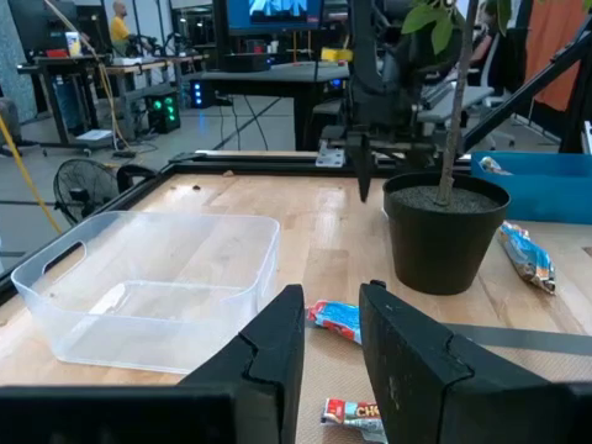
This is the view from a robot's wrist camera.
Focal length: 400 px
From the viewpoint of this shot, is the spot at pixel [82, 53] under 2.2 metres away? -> Nope
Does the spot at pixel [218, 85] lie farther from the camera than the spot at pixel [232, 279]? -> Yep
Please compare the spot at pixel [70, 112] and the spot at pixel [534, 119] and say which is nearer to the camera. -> The spot at pixel [70, 112]
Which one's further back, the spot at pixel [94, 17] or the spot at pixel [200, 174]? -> The spot at pixel [94, 17]
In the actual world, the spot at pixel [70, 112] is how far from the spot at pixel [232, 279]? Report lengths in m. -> 3.90 metres
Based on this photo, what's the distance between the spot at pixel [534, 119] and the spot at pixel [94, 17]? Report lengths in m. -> 4.34 metres
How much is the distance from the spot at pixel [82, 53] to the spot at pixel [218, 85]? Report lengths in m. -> 2.56 metres
